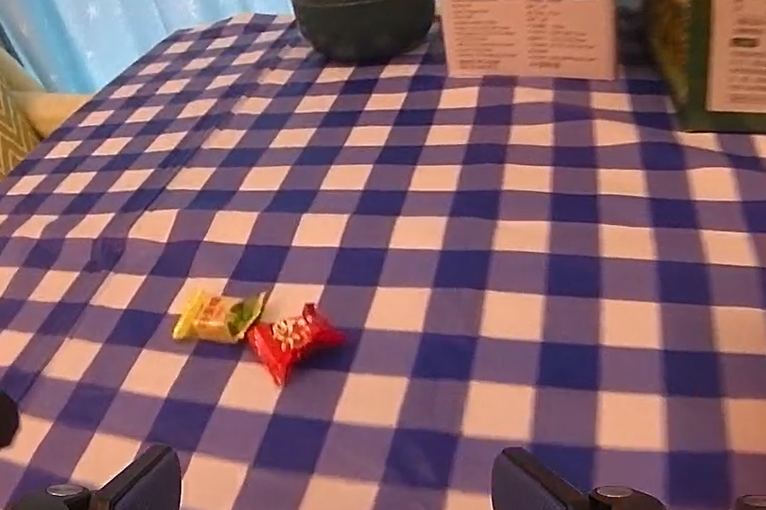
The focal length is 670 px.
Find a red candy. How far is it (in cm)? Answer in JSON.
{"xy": [284, 343], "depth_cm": 31.0}
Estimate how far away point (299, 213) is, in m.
0.402
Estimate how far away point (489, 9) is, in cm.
46.5
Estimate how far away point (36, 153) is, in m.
0.563
